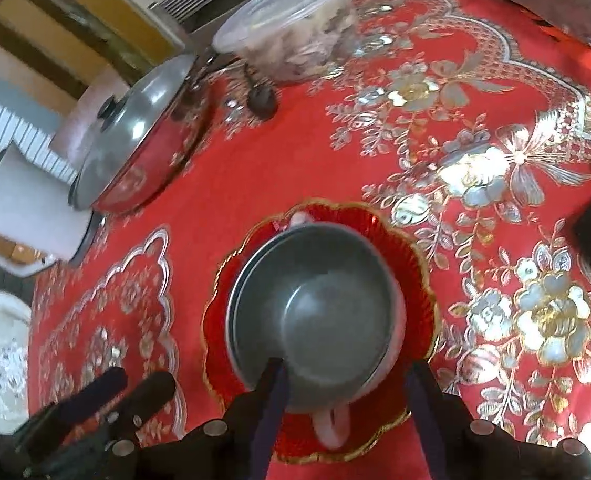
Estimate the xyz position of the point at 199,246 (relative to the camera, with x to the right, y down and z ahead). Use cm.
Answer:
(-9.4, 0.5, 30.8)

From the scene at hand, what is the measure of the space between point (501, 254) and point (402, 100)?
0.527ft

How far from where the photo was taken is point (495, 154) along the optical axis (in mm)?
183

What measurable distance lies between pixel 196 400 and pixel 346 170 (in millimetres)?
226

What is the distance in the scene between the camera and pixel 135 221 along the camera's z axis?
41.3 cm

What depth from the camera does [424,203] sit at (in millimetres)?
199

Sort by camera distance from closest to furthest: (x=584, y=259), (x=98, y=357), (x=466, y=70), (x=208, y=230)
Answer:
(x=584, y=259) → (x=466, y=70) → (x=208, y=230) → (x=98, y=357)

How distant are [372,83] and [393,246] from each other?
0.185 m

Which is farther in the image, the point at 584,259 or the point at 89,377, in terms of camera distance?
the point at 89,377

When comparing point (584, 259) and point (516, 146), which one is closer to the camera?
point (584, 259)

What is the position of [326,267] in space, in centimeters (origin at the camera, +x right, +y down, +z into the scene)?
(1.9, 1.7, 19.9)

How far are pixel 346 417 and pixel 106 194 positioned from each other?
34.4 cm

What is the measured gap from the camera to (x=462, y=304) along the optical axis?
16.5 cm

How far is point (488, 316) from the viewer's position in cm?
15.3

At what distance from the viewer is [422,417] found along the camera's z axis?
82 mm

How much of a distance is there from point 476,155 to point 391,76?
5.09 inches

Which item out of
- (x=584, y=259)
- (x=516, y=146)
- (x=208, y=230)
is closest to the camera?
(x=584, y=259)

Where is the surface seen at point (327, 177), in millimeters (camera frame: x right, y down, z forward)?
(24, -51, 257)

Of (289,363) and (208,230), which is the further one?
(208,230)

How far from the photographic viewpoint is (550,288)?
139mm

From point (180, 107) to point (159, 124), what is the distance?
0.040 metres

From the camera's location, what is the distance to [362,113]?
0.876 ft

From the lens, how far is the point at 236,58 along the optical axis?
1.478ft
